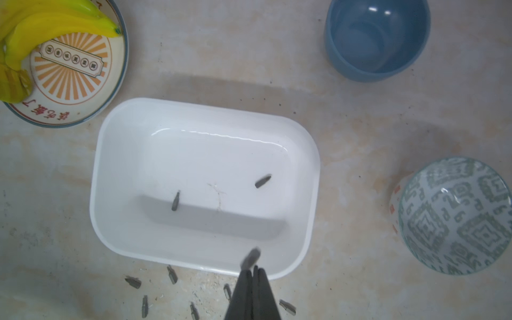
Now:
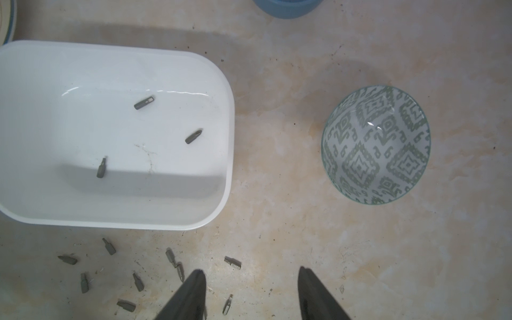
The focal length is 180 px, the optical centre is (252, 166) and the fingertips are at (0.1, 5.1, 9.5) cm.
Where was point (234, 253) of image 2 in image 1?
[289, 297]
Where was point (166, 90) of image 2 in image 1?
[241, 137]
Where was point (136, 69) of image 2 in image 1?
[224, 121]
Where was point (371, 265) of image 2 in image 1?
out of view
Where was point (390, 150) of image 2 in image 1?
[461, 214]
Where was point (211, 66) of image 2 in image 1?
[297, 127]
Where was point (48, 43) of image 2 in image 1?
[153, 100]
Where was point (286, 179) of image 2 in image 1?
[347, 229]
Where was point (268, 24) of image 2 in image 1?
[340, 83]
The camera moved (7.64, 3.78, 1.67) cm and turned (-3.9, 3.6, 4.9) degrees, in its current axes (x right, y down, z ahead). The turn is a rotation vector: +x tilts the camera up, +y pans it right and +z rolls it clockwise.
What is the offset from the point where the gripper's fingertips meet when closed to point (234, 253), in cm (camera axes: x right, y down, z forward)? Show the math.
In image 1: (289, 297)
Lens distortion: small
Corrected for the turn = (289, 297) rotated by (3.9, -3.6, -4.9) degrees = (286, 275)
Disparity in x = 286 - 234 = 52 px
Pixels from centre = 286 - 252 = 34 px
Depth = (focal length * move right - pixels from centre * move ahead) / disparity = (180 * 7.64 - 34 * 1.67) / 52 = (1375.2 - 56.78) / 52 = 1318.42 / 52 = 25.4 cm
Right of the camera ~ -2.6 cm
Down from the camera ~ 11.4 cm
Offset = (right, down, depth) - fingertips = (-2.6, 11.4, 25.4) - (0.1, 5.1, 9.5) = (-2.7, 6.3, 15.9) cm
Is that point where the fingertips would close? no
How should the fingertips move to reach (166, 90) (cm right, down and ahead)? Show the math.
In image 1: (241, 137)
Lens distortion: small
Corrected for the turn = (241, 137) rotated by (3.9, -3.6, -4.9) degrees = (226, 126)
Disparity in x = 226 - 166 = 60 px
Pixels from centre = 226 - 252 = -26 px
Depth = (focal length * move right - pixels from centre * move ahead) / disparity = (180 * 7.64 - (-26) * 1.67) / 60 = (1375.2 - (-43.42)) / 60 = 1418.62 / 60 = 23.6 cm
Right of the camera ~ -11.4 cm
Down from the camera ~ -9.4 cm
Offset = (right, down, depth) - fingertips = (-11.4, -9.4, 23.6) - (0.1, 5.1, 9.5) = (-11.5, -14.5, 14.1) cm
Is that point where the fingertips would close? no
